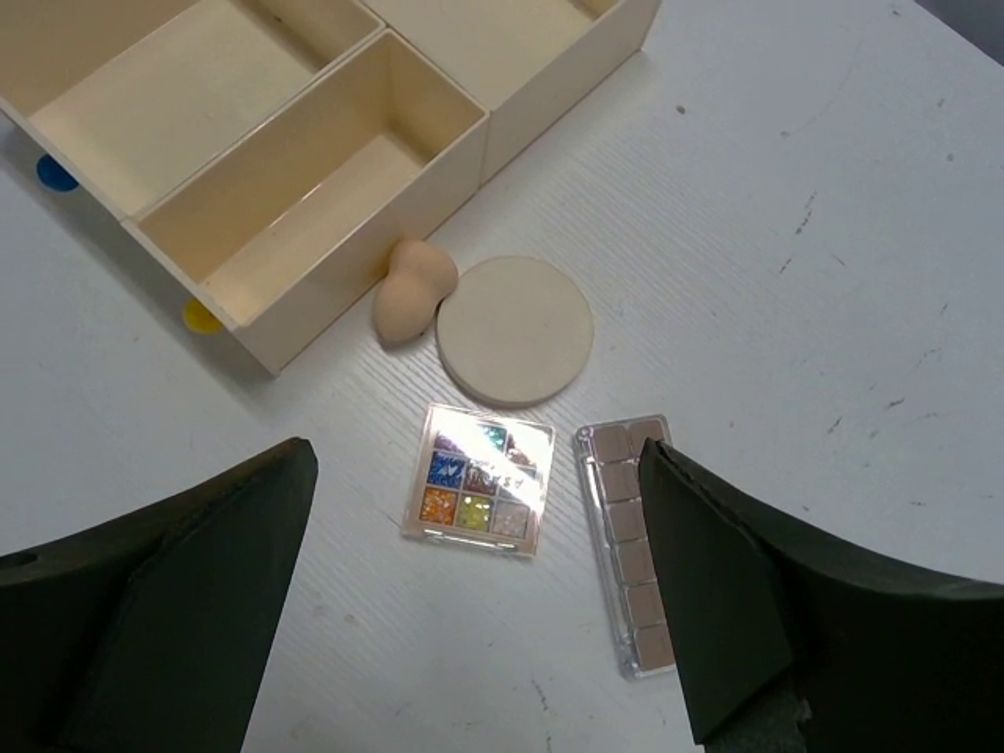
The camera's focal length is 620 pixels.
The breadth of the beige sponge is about 0.032m.
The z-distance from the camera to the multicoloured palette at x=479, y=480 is 0.328m.
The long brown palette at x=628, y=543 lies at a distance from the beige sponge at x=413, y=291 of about 0.175m.
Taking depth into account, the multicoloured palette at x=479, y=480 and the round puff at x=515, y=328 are 0.087m apart.
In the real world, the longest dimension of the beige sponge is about 0.060m.
